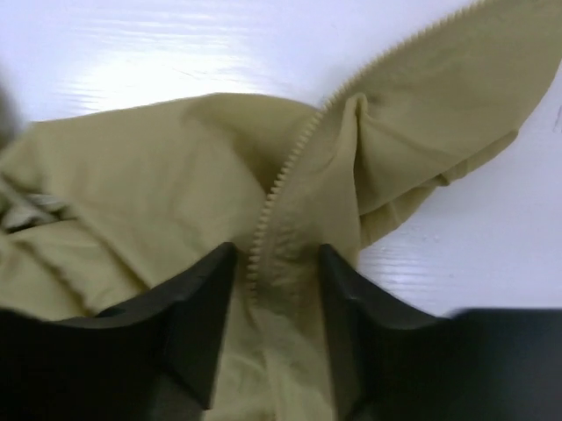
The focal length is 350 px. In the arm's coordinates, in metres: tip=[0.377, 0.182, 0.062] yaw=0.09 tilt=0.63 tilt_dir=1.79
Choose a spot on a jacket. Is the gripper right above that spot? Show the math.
Jacket: pixel (148, 184)
Spot straight below the gripper: (275, 252)
Offset right in the image ~ -0.061 m
Offset up in the image ~ 0.027 m
Image right, in the arm's axes = (cos(yaw), sin(yaw)) = (cos(0.09), sin(0.09)) = (0.996, 0.090)
Image up, in the arm's axes = (-sin(yaw), cos(yaw)) = (-0.090, 0.996)
Move = offset right * image right + offset up * image up = -0.061 * (0.996, 0.090) + 0.027 * (-0.090, 0.996) = (-0.063, 0.021) m
Target = tip + move = (0.377, 0.182) + (-0.063, 0.021) = (0.314, 0.203) m
Distance to move = sqrt((-0.063)**2 + 0.021**2) = 0.066 m
Lined up (within 0.02 m)? 0.066 >= 0.02, so no
